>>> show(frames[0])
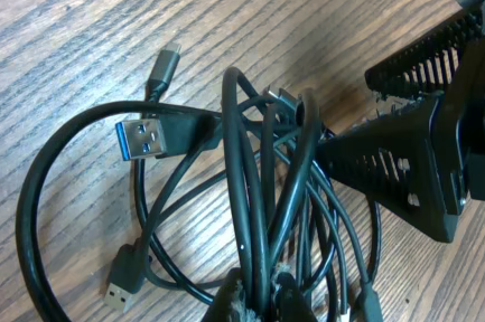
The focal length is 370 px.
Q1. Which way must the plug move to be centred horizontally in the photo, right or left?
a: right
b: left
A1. a

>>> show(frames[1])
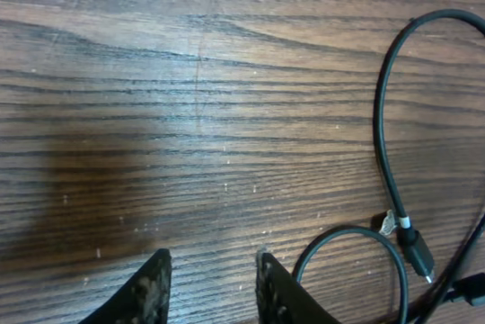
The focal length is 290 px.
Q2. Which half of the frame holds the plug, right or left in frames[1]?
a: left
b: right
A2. b

